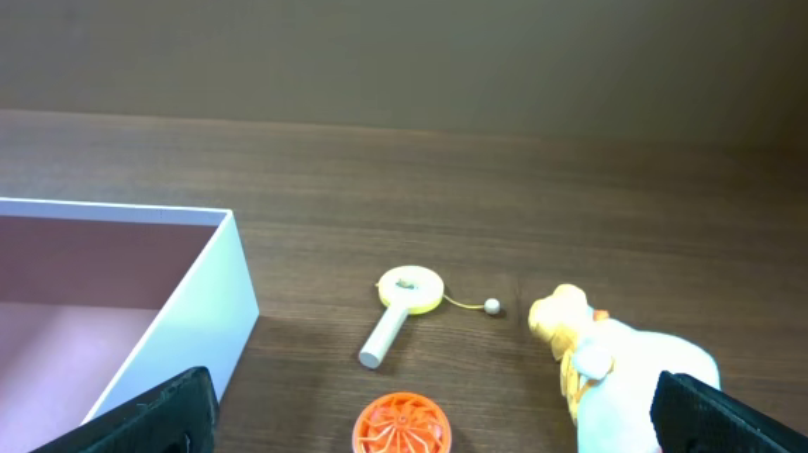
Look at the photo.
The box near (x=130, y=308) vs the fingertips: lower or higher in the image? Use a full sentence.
In the image, the box near (x=130, y=308) appears higher than the fingertips.
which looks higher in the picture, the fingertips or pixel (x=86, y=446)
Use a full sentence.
In the picture, the fingertips appear higher than pixel (x=86, y=446).
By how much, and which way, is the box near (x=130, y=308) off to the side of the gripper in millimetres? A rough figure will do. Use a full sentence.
The lateral move that lines the hand up with the box near (x=130, y=308) is 232 millimeters to the left.
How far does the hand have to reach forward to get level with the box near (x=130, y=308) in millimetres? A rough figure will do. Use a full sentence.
The remaining forward travel before the fingers are even with the box near (x=130, y=308) is 202 millimeters.
